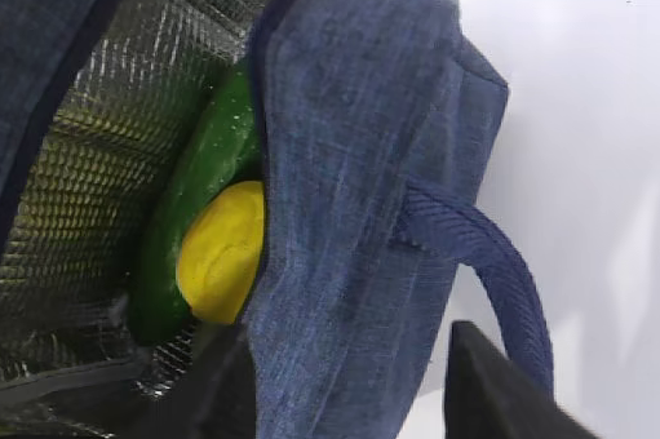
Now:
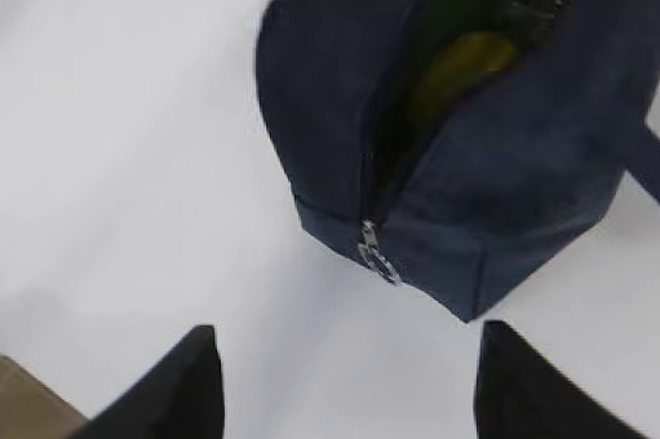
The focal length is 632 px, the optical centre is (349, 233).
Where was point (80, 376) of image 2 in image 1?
out of view
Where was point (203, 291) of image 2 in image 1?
out of view
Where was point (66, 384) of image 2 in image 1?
out of view
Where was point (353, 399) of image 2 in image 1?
out of view
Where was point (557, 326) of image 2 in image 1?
out of view
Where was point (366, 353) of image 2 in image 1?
out of view
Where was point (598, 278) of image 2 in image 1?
out of view
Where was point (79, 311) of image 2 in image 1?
out of view
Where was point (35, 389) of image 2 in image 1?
out of view
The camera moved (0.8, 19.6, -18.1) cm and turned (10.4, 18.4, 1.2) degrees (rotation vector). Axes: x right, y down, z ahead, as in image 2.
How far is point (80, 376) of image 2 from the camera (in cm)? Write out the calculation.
Match in image 1: out of view, so can't triangulate
Depth ~ 43.3 cm
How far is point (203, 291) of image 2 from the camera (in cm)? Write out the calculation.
Match in image 1: out of view, so can't triangulate
Depth ~ 43.5 cm
